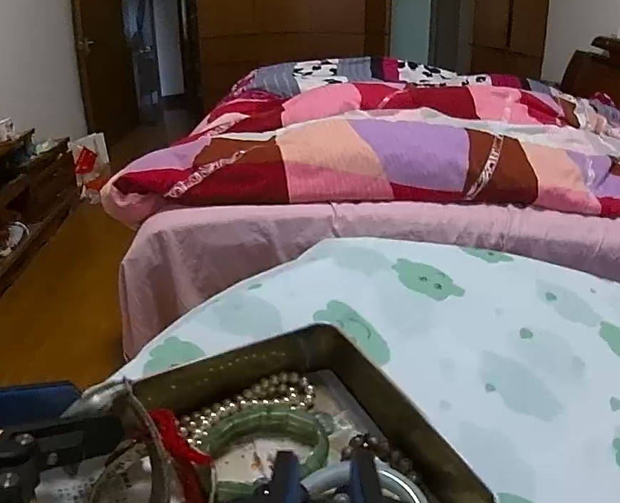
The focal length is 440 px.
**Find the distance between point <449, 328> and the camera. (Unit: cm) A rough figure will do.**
About 31 cm from the camera.

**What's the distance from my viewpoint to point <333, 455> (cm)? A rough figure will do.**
Estimated at 22 cm.

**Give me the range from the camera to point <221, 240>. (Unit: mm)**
I'd say 835 mm.

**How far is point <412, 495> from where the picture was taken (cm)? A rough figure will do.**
It's about 17 cm away.

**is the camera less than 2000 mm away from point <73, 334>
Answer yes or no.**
yes

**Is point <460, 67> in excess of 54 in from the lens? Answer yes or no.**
yes

